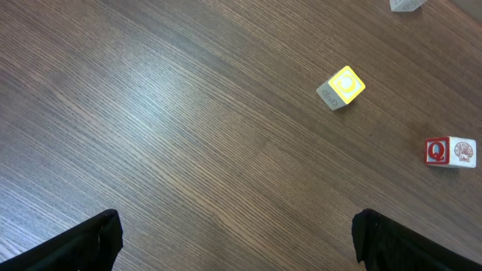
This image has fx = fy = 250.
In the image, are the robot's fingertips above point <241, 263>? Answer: Yes.
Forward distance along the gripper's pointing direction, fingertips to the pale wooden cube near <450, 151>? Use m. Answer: The remaining forward travel before the fingers are even with the pale wooden cube near <450, 151> is 0.146 metres.
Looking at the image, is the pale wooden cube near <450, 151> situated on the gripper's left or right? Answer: The pale wooden cube near <450, 151> lies to the gripper's right.
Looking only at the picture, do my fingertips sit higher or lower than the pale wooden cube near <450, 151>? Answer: The fingertips are lower in the picture.
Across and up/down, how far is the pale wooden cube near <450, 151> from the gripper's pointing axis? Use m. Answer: The sideways and vertical offset from the gripper's axis to the pale wooden cube near <450, 151> is 0.215 metres right and 0.052 metres down.
